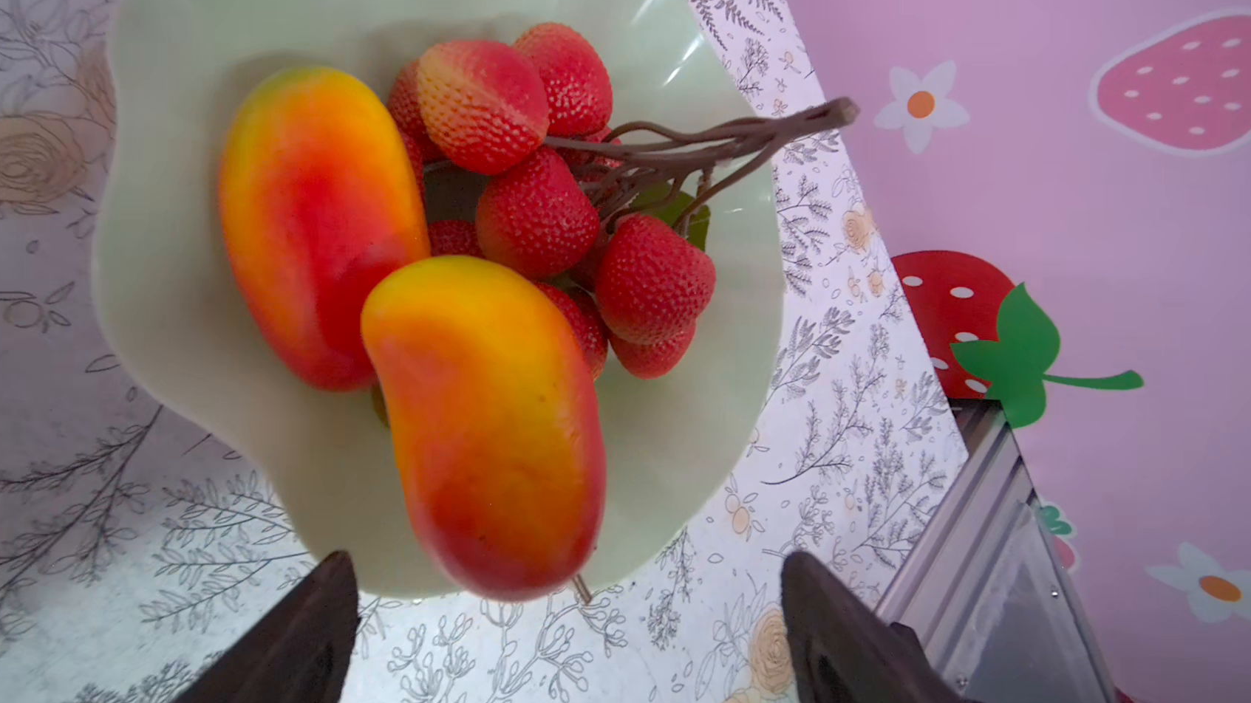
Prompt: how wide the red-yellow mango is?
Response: 4.6 centimeters

